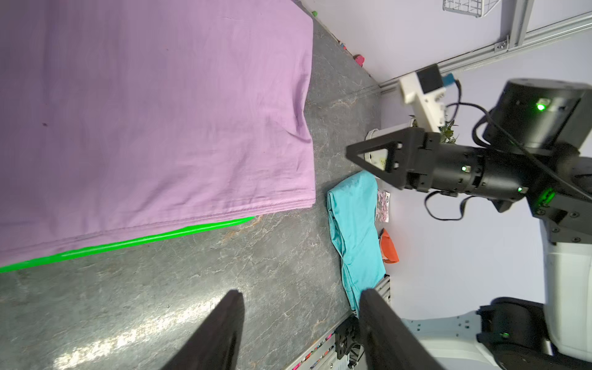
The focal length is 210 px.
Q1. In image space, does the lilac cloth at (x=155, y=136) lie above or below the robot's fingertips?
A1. Above

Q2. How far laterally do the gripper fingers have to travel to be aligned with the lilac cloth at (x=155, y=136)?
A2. Left by 11.2 cm

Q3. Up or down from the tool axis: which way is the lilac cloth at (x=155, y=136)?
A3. Up

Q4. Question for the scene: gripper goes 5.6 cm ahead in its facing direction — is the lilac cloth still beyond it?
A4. Yes

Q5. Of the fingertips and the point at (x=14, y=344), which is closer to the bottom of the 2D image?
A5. The point at (x=14, y=344)

